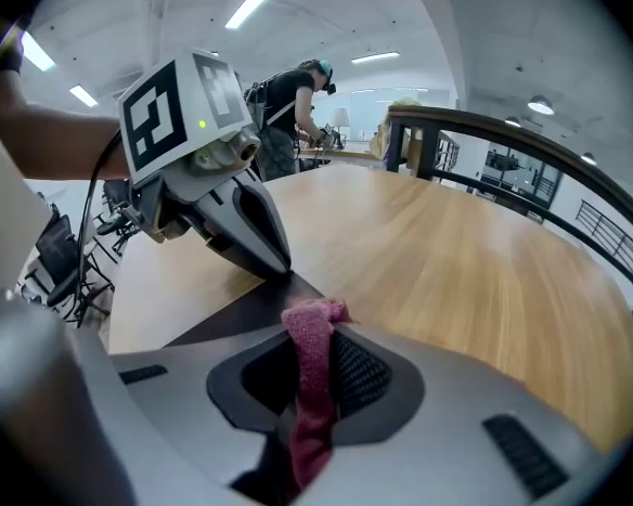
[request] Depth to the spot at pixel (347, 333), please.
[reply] ~8.9 cm
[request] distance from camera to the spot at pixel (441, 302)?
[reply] ~12.9 cm
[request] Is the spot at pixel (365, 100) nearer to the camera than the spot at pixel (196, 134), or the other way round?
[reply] The spot at pixel (196, 134)
